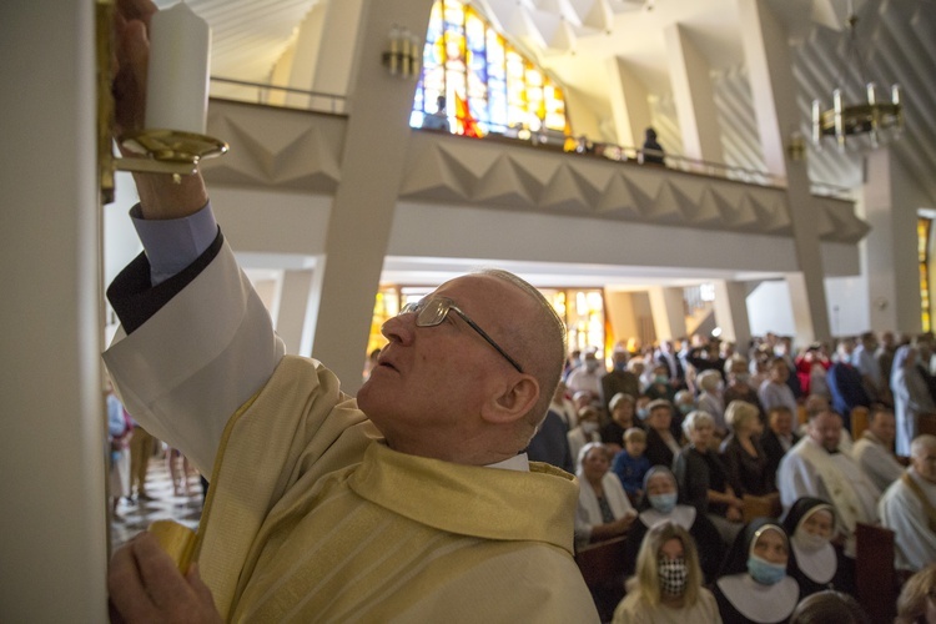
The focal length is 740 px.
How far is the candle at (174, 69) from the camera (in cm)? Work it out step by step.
Endpoints: (181, 2), (175, 130)
Real span: about 14.8 cm
Span in the image = sqrt((181 - 175)^2 + (130 - 2)^2) = 128 px
Distance from the camera = focal length * real span / span in the image = 740 * 14.8 / 128 = 85.6 cm
